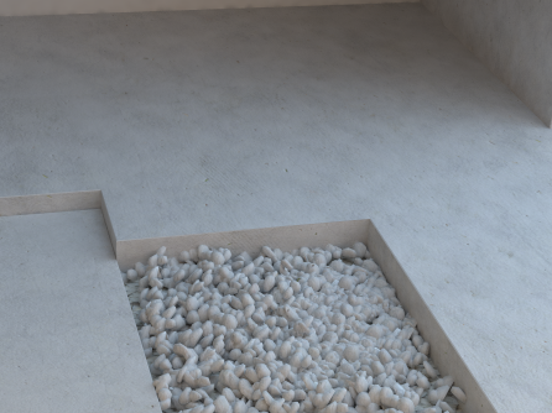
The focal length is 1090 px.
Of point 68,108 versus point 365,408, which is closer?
point 365,408

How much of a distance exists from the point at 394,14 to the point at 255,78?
875mm

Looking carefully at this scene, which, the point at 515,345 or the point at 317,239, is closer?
the point at 515,345

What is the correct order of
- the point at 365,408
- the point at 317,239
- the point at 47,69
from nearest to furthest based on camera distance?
the point at 365,408, the point at 317,239, the point at 47,69

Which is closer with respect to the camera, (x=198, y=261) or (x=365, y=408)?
(x=365, y=408)

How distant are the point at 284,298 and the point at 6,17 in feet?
6.22

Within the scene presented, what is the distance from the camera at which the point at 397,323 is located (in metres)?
2.77

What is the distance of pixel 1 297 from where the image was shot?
8.90 feet

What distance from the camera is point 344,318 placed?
2.75 metres

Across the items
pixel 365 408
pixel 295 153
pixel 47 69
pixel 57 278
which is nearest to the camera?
pixel 365 408

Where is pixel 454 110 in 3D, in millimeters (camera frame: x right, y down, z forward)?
(592, -312, 3698)

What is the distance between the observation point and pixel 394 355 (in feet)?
8.70

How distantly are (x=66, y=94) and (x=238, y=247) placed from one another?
97 cm

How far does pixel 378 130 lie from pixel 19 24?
56.2 inches

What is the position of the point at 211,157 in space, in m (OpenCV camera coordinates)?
(-0.19, -0.14, 3.30)

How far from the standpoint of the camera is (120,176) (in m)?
3.16

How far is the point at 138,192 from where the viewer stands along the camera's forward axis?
3.09 m

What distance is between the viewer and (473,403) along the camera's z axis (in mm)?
2474

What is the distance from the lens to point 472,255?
9.58 ft

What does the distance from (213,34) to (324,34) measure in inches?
16.4

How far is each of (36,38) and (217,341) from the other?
5.90 feet

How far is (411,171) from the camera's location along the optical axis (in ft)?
10.9

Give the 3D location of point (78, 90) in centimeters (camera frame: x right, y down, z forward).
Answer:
(-64, -37, 363)
